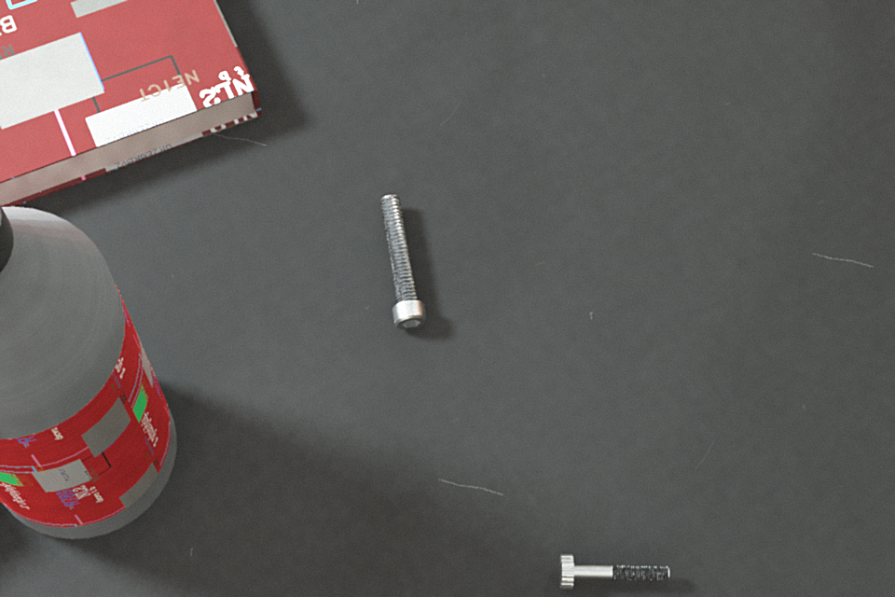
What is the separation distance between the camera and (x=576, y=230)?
59.1 centimetres

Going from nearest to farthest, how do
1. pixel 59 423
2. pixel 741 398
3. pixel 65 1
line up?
pixel 59 423 → pixel 741 398 → pixel 65 1

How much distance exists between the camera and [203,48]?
1.971ft

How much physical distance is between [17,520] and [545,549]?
0.191 m

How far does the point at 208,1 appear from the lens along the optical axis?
0.611 meters

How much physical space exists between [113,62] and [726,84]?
253 millimetres

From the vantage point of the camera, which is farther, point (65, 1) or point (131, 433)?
point (65, 1)

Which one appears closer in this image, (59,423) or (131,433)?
(59,423)

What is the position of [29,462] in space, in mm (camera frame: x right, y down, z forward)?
(-129, 51, 458)

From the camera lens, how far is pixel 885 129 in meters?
0.613

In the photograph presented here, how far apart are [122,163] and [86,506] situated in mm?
157

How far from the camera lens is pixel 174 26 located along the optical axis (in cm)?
60.5

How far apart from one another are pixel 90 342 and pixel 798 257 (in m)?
0.291

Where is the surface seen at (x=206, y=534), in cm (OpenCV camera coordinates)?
(-8.7, 8.5, 53.6)

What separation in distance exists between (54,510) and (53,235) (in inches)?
4.64

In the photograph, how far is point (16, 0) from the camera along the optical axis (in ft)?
1.999

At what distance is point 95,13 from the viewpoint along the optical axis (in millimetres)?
607

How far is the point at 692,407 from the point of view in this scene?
22.04 inches

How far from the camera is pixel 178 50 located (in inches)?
23.62

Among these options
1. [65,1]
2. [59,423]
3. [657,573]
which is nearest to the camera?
[59,423]

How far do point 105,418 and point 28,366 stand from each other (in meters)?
0.049

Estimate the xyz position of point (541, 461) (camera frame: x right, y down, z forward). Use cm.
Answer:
(3.5, 6.0, 55.0)
